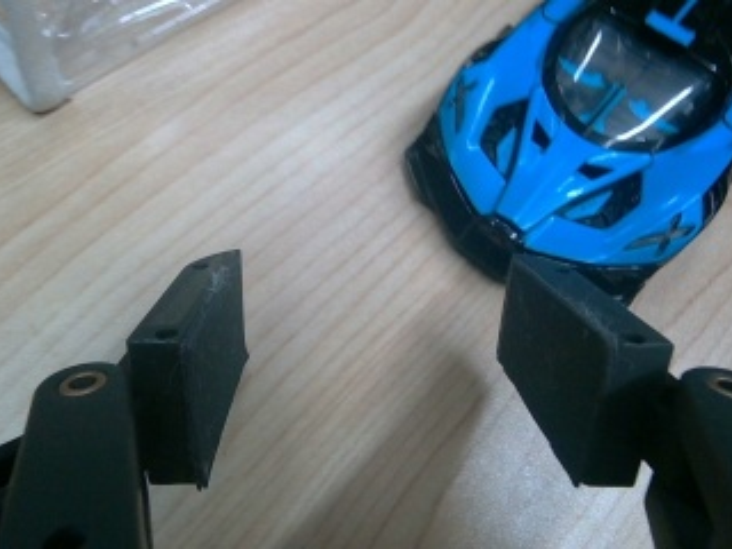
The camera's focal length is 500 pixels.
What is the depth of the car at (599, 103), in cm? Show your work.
Actual size ≈ 6.5 cm
Opposite edges: (499, 38), (727, 187)
Size in pixels = √((727 − 499)² + (187 − 38)²) = 272 px
Distance from the camera = focal length × actual size ÷ size in pixels = 500 × 6.5 ÷ 272 = 11.9 cm
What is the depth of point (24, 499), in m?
0.048
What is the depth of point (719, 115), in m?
0.122
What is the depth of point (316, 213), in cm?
13.0
